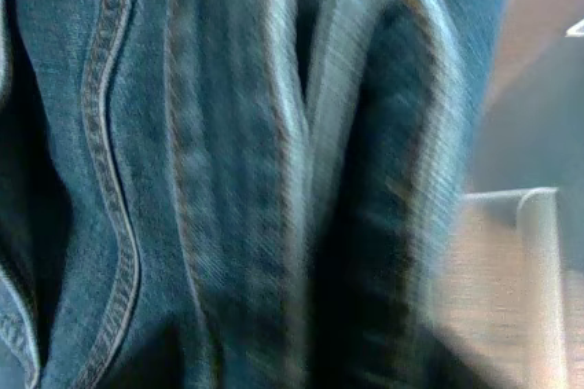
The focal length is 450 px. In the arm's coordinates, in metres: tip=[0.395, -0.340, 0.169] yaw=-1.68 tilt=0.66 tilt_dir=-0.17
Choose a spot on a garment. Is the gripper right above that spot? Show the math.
Garment: pixel (209, 202)
Going straight down, the gripper lands at: (293, 333)
Gap right in the picture ≈ -0.016 m
Gap up in the picture ≈ 0.024 m
Picture right, in the arm's axes = (cos(yaw), sin(yaw)) = (cos(-1.68), sin(-1.68)) = (-0.109, -0.994)
Picture up, in the arm's axes = (-sin(yaw), cos(yaw)) = (0.994, -0.109)
Move = gap right × picture right + gap up × picture up = -0.016 × (-0.109, -0.994) + 0.024 × (0.994, -0.109) = (0.026, 0.013) m
Goal = tip + move = (0.395, -0.340) + (0.026, 0.013) = (0.421, -0.327) m
Distance to move = √(0.026² + 0.013²) = 0.029 m
Lined up (within 0.02 m)? 0.029 ≥ 0.02, so no
